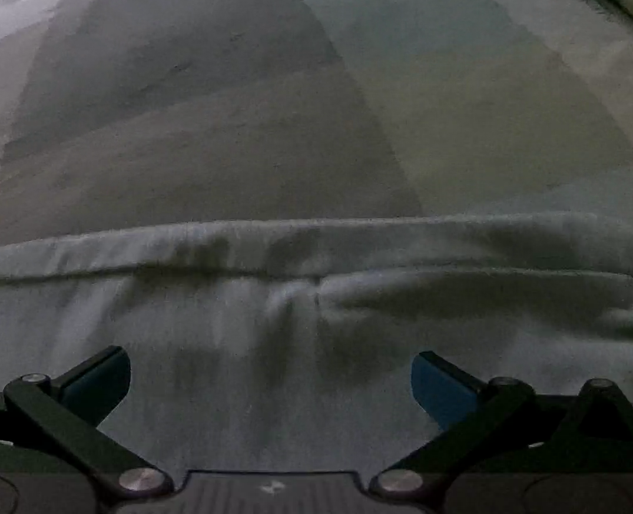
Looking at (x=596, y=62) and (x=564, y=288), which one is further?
(x=596, y=62)

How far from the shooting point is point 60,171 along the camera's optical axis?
8.92 inches

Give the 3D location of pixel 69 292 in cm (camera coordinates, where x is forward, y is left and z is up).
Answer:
(18.2, 11.4, -1.7)

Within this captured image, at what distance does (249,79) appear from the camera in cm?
26.0

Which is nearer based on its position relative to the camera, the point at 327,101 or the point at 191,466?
the point at 191,466

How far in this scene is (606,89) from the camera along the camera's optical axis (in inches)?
10.22

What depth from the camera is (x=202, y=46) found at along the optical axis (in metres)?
0.28

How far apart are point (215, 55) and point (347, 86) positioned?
0.321ft

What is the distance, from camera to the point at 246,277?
0.18 m

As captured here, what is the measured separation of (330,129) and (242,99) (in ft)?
0.19

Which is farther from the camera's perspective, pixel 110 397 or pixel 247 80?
pixel 247 80

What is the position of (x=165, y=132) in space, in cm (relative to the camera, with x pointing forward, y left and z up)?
(23.7, 8.6, 7.3)

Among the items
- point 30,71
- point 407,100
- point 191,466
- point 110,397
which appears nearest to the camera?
point 110,397

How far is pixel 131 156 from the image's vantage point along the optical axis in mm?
229

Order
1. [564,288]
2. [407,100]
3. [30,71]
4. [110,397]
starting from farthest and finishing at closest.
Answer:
[30,71] > [407,100] > [564,288] > [110,397]

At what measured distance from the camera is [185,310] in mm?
174

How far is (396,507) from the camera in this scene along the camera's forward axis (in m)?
0.05

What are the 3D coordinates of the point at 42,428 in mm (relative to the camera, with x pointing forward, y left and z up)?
(66, 51, -32)

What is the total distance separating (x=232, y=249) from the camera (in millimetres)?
186

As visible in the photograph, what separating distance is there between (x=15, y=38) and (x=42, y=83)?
14.4 centimetres

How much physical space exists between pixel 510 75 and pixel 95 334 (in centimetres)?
29.1

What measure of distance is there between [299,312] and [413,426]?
63mm

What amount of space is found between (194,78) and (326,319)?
18.8 cm
